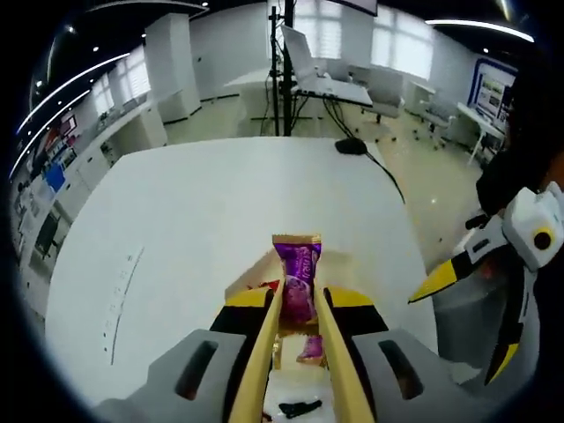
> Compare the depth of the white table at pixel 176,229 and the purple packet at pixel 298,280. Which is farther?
The white table
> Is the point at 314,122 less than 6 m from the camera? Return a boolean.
True
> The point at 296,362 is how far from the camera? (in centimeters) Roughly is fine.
Around 18 cm
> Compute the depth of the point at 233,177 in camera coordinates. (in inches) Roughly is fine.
Around 18 in
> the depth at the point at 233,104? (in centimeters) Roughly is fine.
Around 337 cm
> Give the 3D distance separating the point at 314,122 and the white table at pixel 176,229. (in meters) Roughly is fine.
Around 2.55 m
